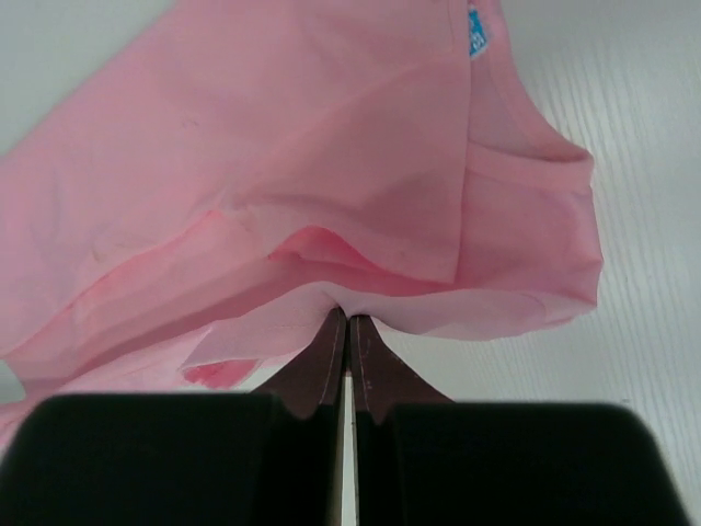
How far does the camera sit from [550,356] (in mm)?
267

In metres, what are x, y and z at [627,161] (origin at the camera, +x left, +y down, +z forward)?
(-0.144, -0.056, 0.221)

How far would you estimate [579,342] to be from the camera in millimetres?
259

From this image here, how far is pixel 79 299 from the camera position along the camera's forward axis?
0.40 metres

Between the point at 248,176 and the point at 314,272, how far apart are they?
0.08m

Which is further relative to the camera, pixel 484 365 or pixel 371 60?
pixel 484 365

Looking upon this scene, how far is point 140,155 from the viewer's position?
1.038 feet

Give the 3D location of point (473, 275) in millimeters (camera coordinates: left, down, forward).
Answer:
(-75, 4, 264)

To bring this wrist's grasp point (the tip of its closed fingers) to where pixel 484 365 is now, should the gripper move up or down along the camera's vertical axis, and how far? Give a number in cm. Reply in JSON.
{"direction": "down", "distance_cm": 4.7}

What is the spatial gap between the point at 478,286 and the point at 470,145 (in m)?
0.09

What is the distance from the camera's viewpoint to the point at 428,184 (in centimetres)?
25.8

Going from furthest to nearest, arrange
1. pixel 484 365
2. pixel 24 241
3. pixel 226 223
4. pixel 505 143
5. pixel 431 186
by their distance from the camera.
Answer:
pixel 24 241, pixel 226 223, pixel 484 365, pixel 431 186, pixel 505 143

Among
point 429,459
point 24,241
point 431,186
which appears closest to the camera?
point 429,459

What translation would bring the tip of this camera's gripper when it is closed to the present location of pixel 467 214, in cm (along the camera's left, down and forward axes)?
(-7.1, -5.0, 10.7)

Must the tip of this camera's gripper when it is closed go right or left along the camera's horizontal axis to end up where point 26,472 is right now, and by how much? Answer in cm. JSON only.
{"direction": "left", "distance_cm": 2.1}

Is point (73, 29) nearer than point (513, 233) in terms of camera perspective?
No

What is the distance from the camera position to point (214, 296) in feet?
1.12

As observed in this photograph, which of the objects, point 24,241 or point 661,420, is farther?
point 24,241

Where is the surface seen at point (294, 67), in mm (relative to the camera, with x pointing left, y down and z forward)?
(35, -123, 260)

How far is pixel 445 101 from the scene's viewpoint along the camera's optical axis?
9.43 inches

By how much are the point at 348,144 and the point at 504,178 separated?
9.5 cm

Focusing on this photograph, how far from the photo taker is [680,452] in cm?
26.4

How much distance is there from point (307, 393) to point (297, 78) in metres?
0.23

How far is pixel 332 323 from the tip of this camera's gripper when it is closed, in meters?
0.03

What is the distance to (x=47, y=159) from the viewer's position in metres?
0.35

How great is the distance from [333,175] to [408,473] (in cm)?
25.6
